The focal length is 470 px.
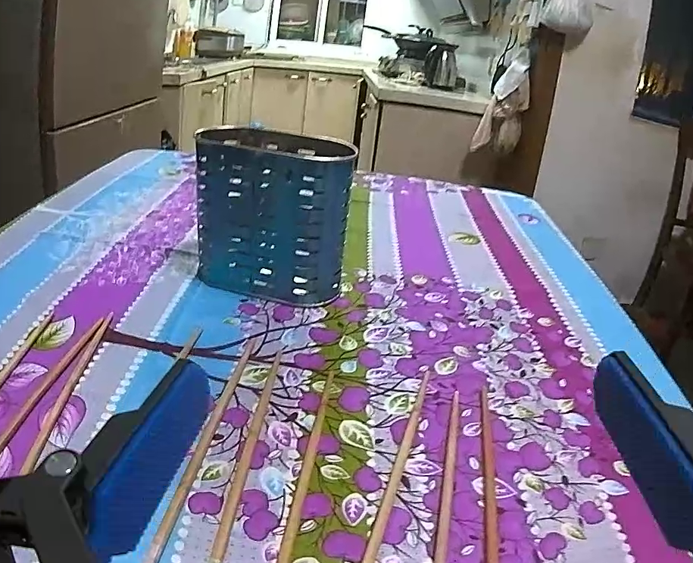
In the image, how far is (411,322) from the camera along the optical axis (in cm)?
42.8

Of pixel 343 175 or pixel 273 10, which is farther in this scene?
pixel 273 10

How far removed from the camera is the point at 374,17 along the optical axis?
10.584ft

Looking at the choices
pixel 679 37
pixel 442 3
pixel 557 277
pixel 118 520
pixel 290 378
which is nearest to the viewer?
pixel 118 520

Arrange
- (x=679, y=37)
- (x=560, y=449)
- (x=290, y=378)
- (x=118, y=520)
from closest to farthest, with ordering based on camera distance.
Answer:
(x=118, y=520) → (x=560, y=449) → (x=290, y=378) → (x=679, y=37)

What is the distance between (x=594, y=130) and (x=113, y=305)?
1666mm

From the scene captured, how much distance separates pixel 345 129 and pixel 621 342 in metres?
2.974

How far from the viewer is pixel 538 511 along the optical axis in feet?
0.817

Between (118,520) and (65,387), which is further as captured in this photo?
(65,387)

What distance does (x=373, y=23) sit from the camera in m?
3.249

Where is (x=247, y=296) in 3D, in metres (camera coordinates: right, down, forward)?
(-0.095, 0.015, 0.438)

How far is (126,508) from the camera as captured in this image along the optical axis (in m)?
0.077

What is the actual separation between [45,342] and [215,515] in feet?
0.720

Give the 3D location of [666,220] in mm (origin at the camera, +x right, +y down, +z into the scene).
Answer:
(1348, -235, 1624)

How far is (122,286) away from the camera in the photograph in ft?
1.400

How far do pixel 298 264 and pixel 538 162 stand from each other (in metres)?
1.397

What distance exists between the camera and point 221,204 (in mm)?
404

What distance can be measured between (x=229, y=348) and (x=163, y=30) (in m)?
1.269

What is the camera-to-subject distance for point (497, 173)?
1814 mm

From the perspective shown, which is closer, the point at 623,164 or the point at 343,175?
the point at 343,175

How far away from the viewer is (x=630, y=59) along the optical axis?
1346 mm

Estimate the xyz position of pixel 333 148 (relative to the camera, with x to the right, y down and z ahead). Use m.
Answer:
(-0.013, -0.122, 0.420)

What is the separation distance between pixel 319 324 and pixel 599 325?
0.292 metres
